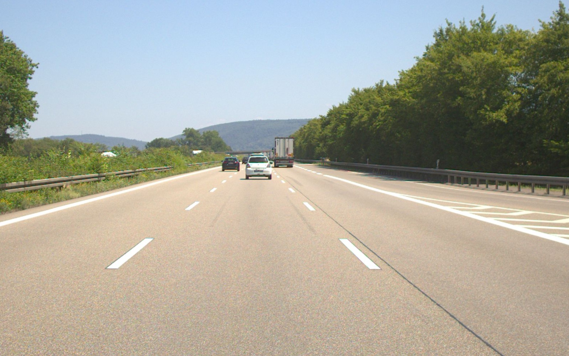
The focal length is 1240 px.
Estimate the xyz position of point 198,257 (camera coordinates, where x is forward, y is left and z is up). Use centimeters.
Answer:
(1824, 127, -116)

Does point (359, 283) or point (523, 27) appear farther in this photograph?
point (523, 27)

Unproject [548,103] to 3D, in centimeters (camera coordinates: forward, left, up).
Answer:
(6787, -1448, 404)

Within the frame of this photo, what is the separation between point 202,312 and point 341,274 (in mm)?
4220

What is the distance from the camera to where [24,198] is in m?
34.0

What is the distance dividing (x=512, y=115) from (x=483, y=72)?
3.56 meters

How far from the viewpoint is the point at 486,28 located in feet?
258

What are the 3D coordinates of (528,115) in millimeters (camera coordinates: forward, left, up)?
(68831, -13551, 3433)

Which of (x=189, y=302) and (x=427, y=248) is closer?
(x=189, y=302)

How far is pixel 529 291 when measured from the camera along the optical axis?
1385 centimetres

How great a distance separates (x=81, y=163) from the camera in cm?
5371

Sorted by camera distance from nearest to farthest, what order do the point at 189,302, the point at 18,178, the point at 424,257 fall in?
1. the point at 189,302
2. the point at 424,257
3. the point at 18,178

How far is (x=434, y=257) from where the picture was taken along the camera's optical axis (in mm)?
18388

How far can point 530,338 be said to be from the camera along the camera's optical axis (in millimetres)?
10428

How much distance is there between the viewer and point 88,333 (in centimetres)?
1047

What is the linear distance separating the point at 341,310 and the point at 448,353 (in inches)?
106

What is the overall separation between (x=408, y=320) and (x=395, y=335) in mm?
1039

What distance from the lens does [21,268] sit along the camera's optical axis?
53.9 feet

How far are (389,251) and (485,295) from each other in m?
6.15

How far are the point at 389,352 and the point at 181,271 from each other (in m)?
6.78

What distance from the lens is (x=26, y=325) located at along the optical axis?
35.8 feet

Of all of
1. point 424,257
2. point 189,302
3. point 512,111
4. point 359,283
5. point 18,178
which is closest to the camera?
point 189,302
